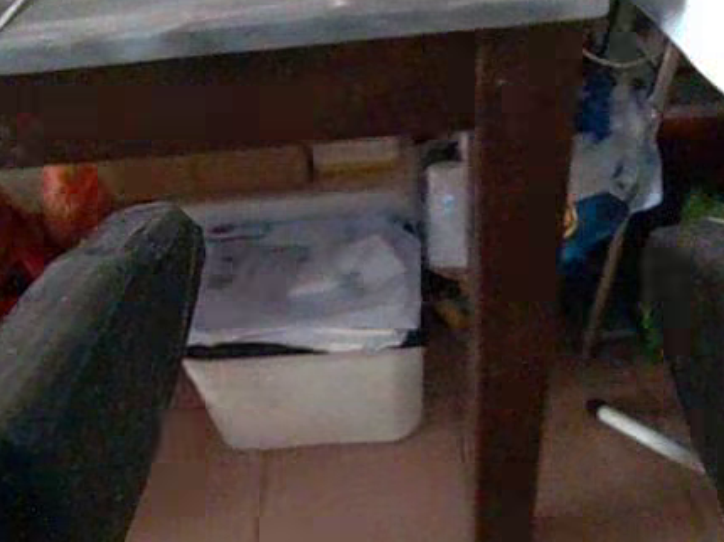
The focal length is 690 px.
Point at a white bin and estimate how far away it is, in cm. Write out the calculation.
Pixel: (312, 398)
Edge pixels: (206, 405), (422, 393)
Size in the image = sqrt((422 - 206)**2 + (405 - 393)**2) = 216 px
Real size ~ 29.8 cm
Distance = focal length * real size / size in the image = 690 * 29.8 / 216 = 95.2 cm
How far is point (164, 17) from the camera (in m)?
0.400
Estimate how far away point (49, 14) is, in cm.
42.7
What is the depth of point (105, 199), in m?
1.006
